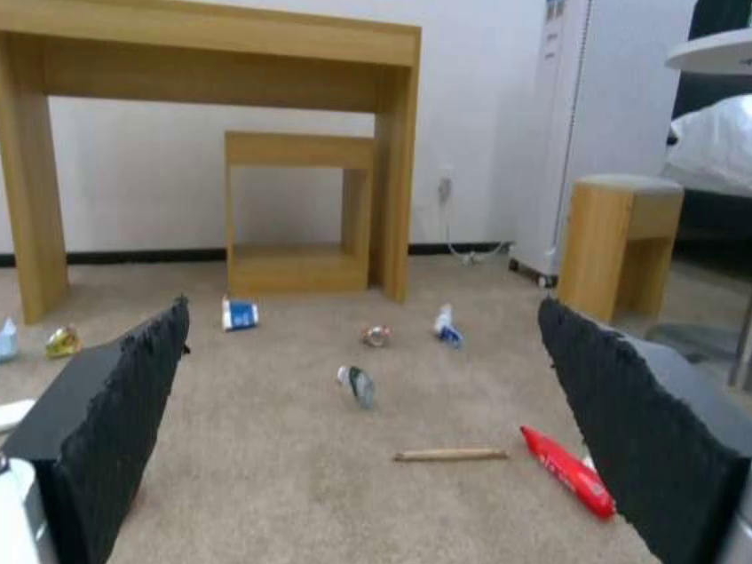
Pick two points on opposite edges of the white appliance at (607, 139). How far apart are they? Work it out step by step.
Actual size ≈ 58.2 cm
Opposite edges: (533, 128), (665, 149)
Apparent size = √((665 − 533)² + (149 − 128)²) = 134 px
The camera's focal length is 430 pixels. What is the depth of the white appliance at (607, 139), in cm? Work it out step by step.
Depth = focal length × actual size ÷ apparent size = 430 × 58.2 ÷ 134 = 186.8 cm
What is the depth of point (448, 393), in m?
1.14
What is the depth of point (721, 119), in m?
2.24
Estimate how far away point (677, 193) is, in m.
1.59
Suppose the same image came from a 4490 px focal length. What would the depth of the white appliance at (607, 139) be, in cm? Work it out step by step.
Depth = focal length × actual size ÷ apparent size = 4490 × 58.2 ÷ 134 = 1950.1 cm
